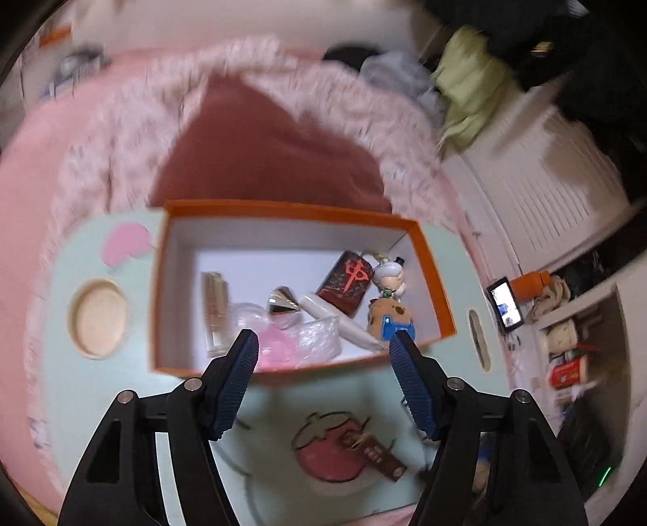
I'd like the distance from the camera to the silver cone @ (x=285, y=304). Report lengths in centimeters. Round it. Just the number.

22

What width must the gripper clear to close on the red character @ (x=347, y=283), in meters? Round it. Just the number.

0.04

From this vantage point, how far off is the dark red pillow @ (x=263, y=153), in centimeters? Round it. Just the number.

26

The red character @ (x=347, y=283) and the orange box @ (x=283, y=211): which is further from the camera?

red character

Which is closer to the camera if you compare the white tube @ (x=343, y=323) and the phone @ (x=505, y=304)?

white tube

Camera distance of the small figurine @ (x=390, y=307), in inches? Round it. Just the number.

9

